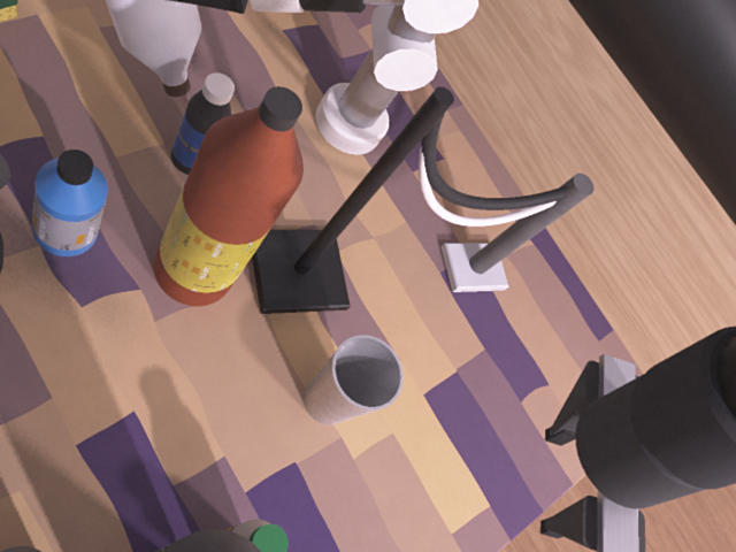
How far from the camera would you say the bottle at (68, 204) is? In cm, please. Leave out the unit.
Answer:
67.4
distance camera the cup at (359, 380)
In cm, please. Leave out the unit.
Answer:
79.6
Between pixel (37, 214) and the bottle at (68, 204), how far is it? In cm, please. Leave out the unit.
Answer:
5.2
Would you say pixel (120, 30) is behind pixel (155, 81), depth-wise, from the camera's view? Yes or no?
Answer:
no
